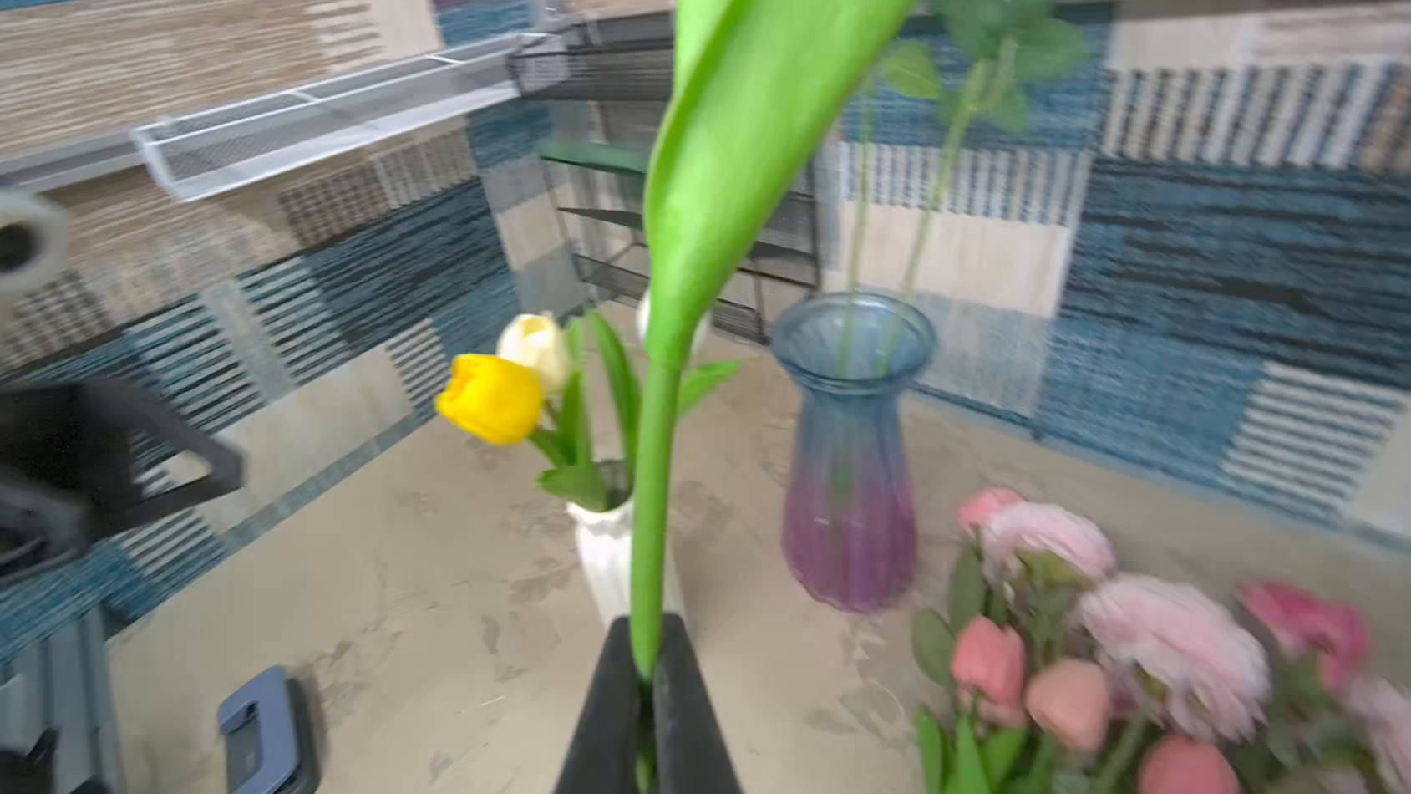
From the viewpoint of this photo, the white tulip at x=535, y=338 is 265 mm away.
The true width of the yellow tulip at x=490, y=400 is 40 mm.
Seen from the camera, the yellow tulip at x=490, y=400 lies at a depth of 232 mm.
